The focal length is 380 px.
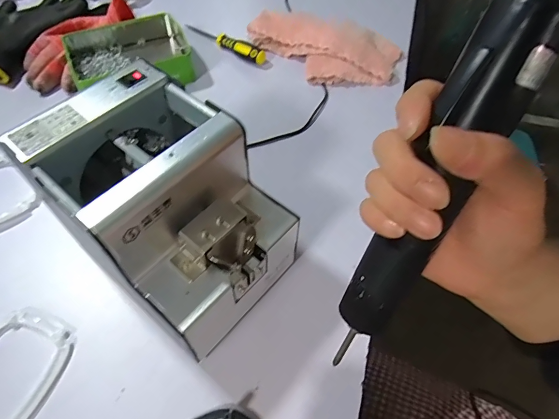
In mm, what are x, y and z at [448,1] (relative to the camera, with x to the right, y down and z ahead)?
(458, -566, 1044)

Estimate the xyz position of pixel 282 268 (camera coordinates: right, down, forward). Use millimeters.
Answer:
(3, 52, 341)

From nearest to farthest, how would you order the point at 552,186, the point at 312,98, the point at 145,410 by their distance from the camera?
the point at 145,410
the point at 312,98
the point at 552,186

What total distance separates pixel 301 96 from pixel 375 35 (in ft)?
0.46

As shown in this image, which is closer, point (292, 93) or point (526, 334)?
point (526, 334)

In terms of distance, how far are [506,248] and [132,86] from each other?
0.919 ft

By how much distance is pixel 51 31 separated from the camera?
1.739 feet

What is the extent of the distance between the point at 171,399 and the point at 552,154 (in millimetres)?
1456

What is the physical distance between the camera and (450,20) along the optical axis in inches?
42.51

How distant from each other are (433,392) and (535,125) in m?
1.07

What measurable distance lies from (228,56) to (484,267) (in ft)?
1.51

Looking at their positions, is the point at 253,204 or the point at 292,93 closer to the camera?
the point at 253,204

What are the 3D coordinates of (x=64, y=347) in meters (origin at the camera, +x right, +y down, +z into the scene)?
(-0.182, 0.117, 0.324)

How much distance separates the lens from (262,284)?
1.111 ft

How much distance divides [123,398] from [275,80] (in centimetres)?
42.6

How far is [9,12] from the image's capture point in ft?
1.80

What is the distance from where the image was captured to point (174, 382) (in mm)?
313

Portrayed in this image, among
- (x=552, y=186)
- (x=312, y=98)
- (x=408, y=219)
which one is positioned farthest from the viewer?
(x=552, y=186)

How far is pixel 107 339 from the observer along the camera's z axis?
1.075ft

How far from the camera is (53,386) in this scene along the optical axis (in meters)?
0.31

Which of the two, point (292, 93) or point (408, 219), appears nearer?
point (408, 219)

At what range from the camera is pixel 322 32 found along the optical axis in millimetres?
532

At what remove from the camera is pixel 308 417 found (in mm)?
302
